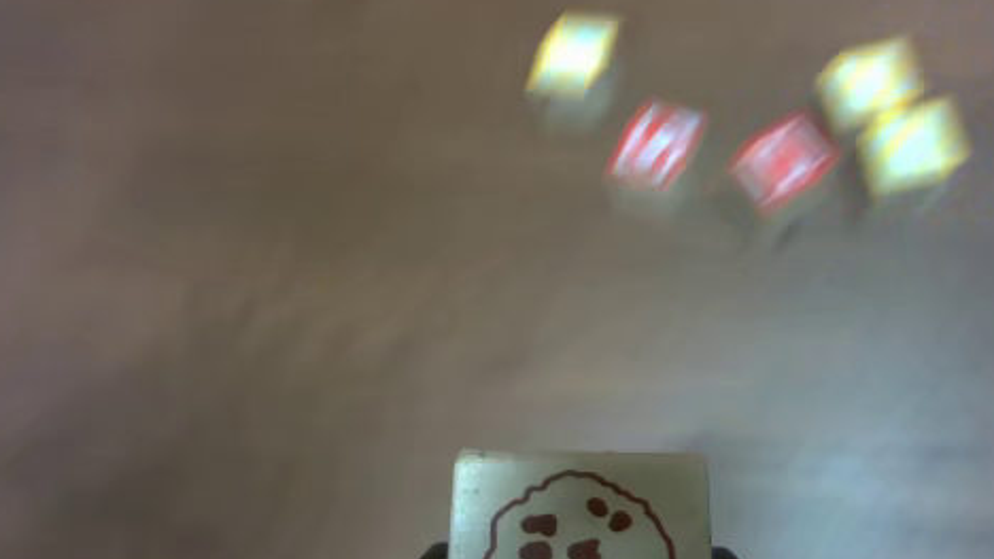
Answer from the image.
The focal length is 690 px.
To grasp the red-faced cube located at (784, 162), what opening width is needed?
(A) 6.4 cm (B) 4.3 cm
(B)
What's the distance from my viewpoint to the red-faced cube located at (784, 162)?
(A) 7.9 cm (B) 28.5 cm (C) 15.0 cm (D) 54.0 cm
(B)
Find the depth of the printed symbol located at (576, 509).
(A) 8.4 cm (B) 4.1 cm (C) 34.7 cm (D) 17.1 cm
(A)
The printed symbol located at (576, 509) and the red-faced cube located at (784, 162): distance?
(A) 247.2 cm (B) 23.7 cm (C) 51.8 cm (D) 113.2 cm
(B)
